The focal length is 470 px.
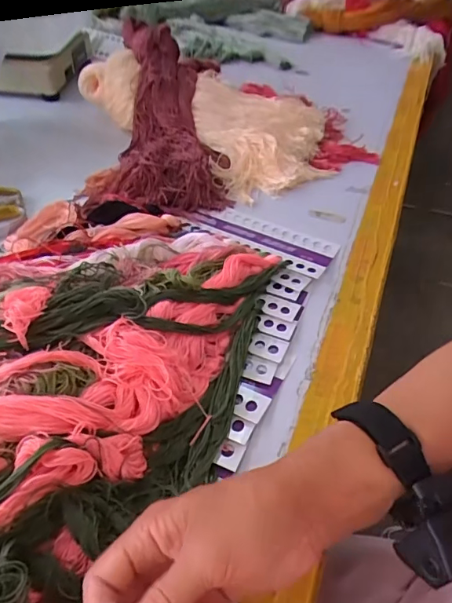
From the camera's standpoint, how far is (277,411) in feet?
1.299

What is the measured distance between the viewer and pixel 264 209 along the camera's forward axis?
633 millimetres

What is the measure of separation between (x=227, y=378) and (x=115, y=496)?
0.132 metres

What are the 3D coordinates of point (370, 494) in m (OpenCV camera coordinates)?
(0.086, 0.114, 0.276)

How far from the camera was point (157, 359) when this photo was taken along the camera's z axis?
36.6cm

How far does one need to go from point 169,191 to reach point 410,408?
15.92 inches

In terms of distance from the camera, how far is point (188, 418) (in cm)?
37.4

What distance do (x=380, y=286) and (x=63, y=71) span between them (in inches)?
29.11

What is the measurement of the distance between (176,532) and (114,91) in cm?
70.2

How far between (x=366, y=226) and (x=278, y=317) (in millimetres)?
211

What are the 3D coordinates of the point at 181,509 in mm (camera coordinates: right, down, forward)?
(-24, 112, 253)

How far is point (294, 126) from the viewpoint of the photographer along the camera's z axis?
2.523 ft

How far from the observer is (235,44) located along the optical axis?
1.239 m

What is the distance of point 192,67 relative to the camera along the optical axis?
0.800 meters

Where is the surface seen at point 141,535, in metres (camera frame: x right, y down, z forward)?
(-0.046, 0.129, 0.257)

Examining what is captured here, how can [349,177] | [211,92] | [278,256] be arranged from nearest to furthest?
1. [278,256]
2. [349,177]
3. [211,92]

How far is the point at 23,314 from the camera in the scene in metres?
0.352

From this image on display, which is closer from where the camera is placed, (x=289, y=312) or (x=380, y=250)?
(x=289, y=312)

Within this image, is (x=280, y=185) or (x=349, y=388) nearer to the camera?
(x=349, y=388)

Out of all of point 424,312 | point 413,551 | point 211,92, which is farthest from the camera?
point 424,312

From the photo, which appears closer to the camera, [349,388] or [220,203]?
[349,388]

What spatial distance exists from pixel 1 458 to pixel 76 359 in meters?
0.083

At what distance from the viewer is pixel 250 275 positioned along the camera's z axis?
50.2 cm
